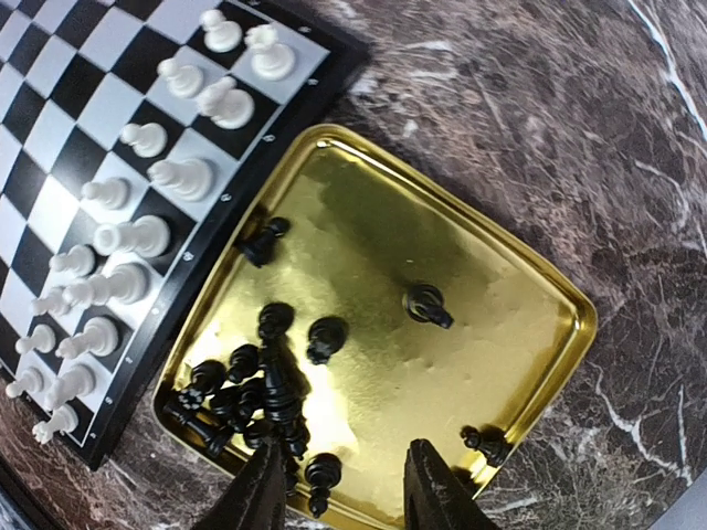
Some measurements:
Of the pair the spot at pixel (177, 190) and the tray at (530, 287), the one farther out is the tray at (530, 287).
